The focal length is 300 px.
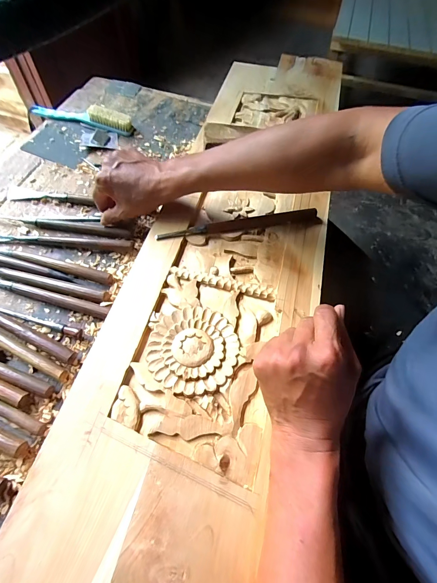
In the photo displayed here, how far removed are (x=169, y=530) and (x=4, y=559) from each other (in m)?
0.138

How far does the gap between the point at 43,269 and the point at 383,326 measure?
1.840ft

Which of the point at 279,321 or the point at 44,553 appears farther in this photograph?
the point at 279,321

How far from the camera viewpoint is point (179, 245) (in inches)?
17.25

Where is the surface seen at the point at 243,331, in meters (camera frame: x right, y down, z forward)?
(0.031, 0.049, 0.372)

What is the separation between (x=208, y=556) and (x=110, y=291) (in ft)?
1.094

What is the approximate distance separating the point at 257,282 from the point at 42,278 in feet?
1.036

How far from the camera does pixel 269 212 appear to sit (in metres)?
0.480

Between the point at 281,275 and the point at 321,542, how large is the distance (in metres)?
0.283

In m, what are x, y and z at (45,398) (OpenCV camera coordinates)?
(-0.215, 0.132, 0.374)

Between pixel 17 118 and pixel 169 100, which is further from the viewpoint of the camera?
pixel 17 118

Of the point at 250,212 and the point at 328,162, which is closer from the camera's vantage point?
the point at 328,162

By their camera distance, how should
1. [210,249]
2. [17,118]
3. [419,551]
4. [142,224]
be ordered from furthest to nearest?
[17,118] → [142,224] → [210,249] → [419,551]

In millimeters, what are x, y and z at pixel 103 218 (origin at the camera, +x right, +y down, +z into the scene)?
(-183, -117, 480)

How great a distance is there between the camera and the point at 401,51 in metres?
1.108

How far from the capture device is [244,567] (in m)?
0.259

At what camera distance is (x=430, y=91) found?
1.343m

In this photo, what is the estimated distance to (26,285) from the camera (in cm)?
44.1

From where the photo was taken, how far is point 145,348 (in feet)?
1.167

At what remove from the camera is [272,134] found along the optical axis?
35.2 centimetres

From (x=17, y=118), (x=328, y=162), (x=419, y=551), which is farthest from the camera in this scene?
(x=17, y=118)

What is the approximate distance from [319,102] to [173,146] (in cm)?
33.5

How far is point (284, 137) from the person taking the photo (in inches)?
13.64
